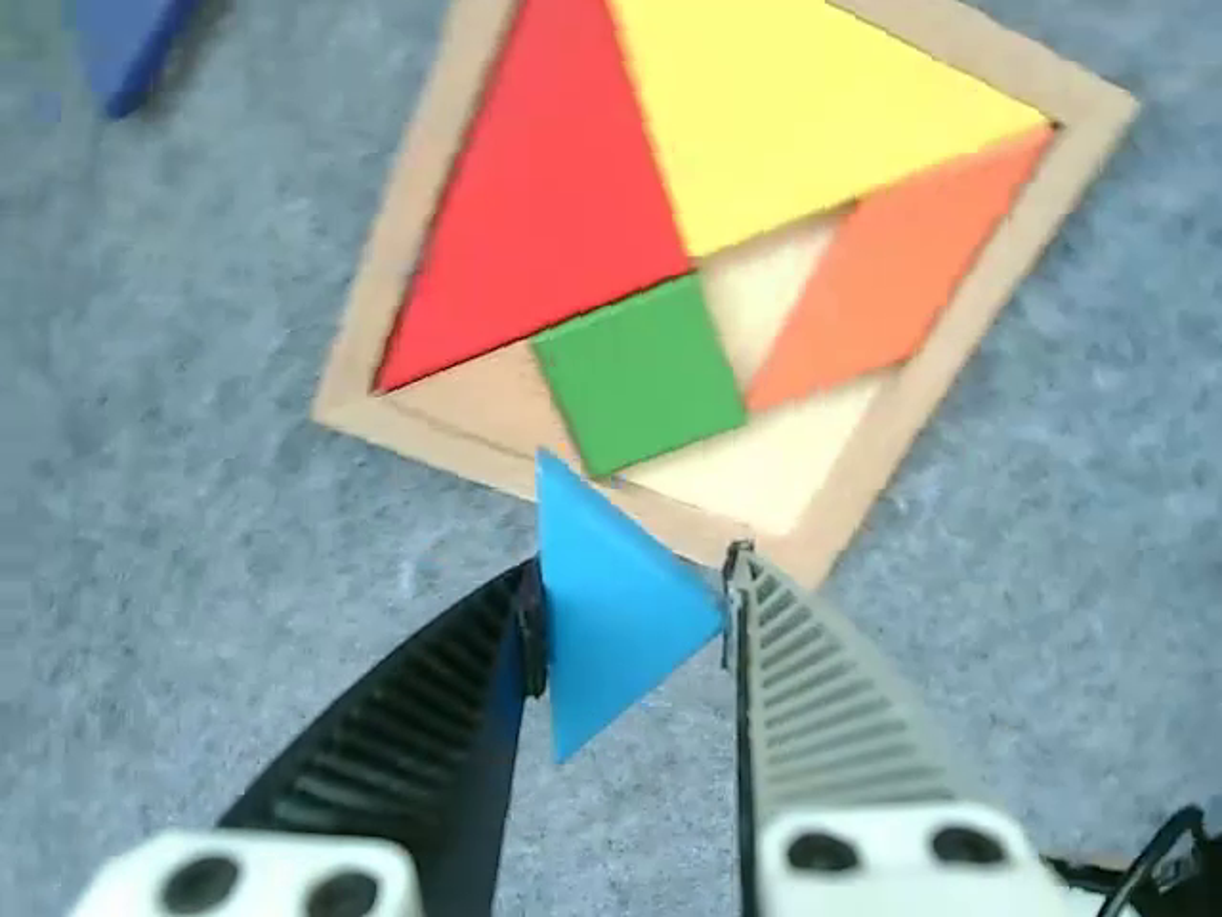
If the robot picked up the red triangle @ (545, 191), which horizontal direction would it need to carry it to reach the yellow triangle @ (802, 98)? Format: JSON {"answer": "right"}
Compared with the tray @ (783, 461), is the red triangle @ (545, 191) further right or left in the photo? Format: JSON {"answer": "left"}
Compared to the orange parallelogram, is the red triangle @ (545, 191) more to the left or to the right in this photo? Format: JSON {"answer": "left"}
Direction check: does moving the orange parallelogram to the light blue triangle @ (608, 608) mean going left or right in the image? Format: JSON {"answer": "left"}
